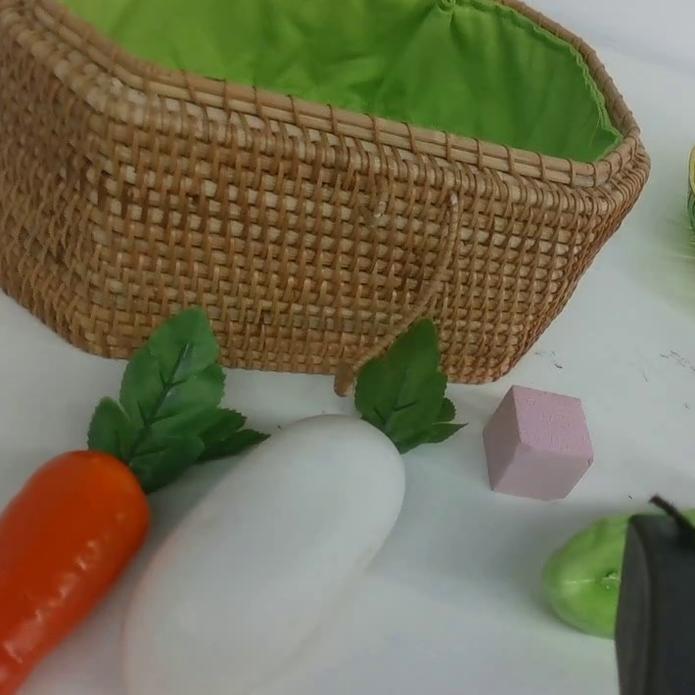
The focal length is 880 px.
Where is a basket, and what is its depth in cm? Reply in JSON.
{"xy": [253, 204], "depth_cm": 31.7}
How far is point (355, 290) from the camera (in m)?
0.358
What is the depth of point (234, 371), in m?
0.381
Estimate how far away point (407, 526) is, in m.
0.361
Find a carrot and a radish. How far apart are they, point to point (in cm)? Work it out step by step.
Carrot: pixel (61, 544), depth ≈ 26.2 cm
Radish: pixel (265, 554), depth ≈ 27.4 cm
Difference in the image plane ≈ 5.8 cm
Depth difference = 27.4 - 26.2 = 1.2 cm
Distance = √(difference in the image plane² + depth difference²) = √(5.8² + 1.2²) = 5.9 cm
